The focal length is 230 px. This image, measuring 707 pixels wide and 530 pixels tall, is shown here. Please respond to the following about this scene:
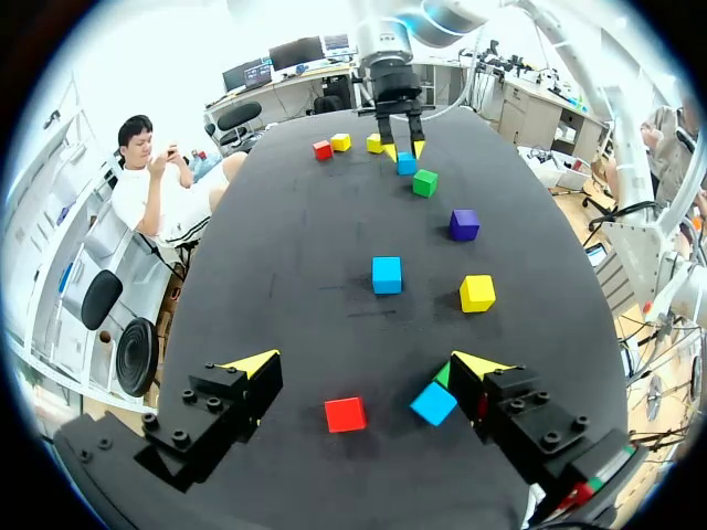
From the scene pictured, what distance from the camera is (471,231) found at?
279mm

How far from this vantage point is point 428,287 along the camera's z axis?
265 mm

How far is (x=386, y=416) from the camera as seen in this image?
7.60 inches

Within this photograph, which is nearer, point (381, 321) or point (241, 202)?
point (381, 321)

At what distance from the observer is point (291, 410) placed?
202mm

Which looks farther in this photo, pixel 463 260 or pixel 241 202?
pixel 241 202

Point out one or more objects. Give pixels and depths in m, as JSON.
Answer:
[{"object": "red cube", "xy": [345, 414], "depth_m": 0.173}]

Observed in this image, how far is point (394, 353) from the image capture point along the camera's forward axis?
228mm

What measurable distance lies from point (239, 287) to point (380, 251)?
20.2 cm

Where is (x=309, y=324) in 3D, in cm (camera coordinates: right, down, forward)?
(-6.2, 6.1, 25.5)

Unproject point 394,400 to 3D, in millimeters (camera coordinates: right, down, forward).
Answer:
(30, 127, 201)

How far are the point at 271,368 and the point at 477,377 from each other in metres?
0.088

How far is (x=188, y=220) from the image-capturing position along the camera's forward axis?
885 millimetres

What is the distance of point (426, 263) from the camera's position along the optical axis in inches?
11.14

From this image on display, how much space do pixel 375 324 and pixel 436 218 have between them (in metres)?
0.180

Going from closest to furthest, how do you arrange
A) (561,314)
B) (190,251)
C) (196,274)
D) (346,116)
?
(561,314) → (196,274) → (346,116) → (190,251)

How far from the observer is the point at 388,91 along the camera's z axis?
265 millimetres

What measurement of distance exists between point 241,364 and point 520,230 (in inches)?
14.84
